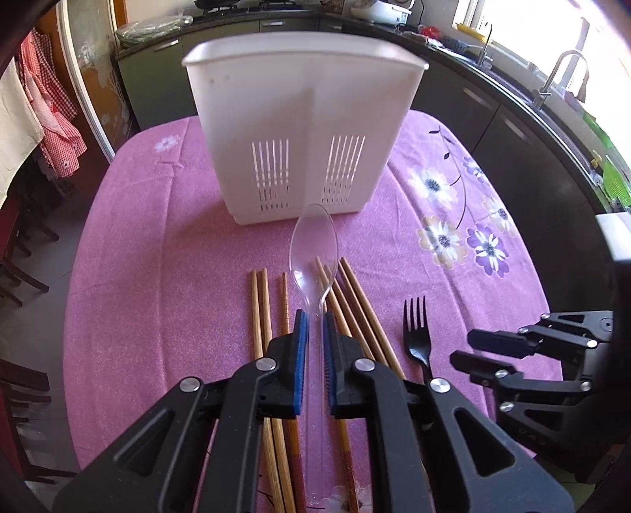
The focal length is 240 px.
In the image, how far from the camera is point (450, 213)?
0.833 feet

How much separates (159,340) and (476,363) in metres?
0.244

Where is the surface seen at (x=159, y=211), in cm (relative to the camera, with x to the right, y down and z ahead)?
(-16.8, -5.2, 22.5)

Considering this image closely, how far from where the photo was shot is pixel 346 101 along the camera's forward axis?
0.121 metres

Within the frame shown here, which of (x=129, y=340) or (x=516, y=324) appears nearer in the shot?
(x=129, y=340)

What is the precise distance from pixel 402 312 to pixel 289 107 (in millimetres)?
177

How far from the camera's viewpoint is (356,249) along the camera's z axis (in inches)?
8.67

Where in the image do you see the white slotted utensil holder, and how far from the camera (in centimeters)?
(304,130), 13.8 centimeters

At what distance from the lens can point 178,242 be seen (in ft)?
0.686

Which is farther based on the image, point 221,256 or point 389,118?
point 221,256

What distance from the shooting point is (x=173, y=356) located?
6.35 inches

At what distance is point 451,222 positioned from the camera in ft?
0.810

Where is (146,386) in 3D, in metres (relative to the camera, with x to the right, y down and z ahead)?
(-0.138, 0.106, 0.145)

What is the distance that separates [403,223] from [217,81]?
0.212 m

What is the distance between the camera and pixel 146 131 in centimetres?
29.9

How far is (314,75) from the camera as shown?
0.102 m

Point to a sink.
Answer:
[552,78]

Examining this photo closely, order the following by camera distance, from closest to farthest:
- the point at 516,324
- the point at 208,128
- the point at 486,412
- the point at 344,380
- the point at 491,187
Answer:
the point at 344,380
the point at 208,128
the point at 486,412
the point at 516,324
the point at 491,187

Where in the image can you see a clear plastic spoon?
(313,245)

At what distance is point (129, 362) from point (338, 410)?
0.195m
